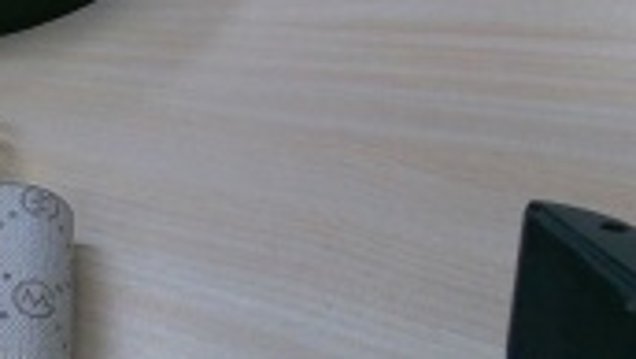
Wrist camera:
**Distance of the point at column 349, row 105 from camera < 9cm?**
No.

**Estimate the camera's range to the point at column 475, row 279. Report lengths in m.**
0.165m.

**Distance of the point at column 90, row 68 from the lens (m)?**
0.217m.

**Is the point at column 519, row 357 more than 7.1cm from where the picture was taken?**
Yes.

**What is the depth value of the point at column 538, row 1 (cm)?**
20.7cm.

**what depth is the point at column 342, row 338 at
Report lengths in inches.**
6.3in.

